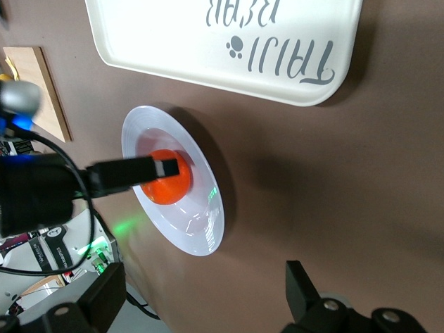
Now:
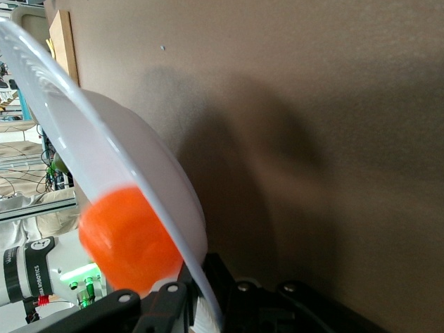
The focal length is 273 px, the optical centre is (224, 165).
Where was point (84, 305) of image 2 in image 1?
[99, 268]
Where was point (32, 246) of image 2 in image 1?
[49, 235]
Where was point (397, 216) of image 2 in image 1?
[250, 187]
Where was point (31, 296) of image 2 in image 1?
[58, 269]
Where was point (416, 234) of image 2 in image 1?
[254, 191]
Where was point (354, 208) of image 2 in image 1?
[241, 186]
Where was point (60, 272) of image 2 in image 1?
[76, 248]
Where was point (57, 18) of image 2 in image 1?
[28, 51]
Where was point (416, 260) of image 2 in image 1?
[255, 198]
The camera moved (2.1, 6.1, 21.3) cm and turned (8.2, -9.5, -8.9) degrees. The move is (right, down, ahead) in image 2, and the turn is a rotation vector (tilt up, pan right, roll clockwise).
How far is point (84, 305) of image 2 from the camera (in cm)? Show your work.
Match in image 1: (99, 268)
Lens distortion: small
Without the rotation = (99, 268) rotated by (-8.2, 9.5, 8.9) degrees = (128, 289)
Disparity in x = 128 - 84 = 44 px
Pixels from centre = 128 - 224 = -96 px
Depth = (focal length * move right - pixels from centre * move ahead) / disparity = (273 * 2.1 - (-96) * 21.3) / 44 = (573.3 - (-2044.8)) / 44 = 2618.1 / 44 = 59.5 cm
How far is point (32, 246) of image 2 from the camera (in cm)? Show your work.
Match in image 1: (49, 235)
Lens distortion: small
Without the rotation = (49, 235) rotated by (-8.2, 9.5, 8.9) degrees = (91, 246)
Disparity in x = 91 - 32 = 59 px
Pixels from centre = 91 - 224 = -133 px
Depth = (focal length * move right - pixels from centre * move ahead) / disparity = (273 * 2.1 - (-133) * 21.3) / 59 = (573.3 - (-2832.9)) / 59 = 3406.2 / 59 = 57.7 cm
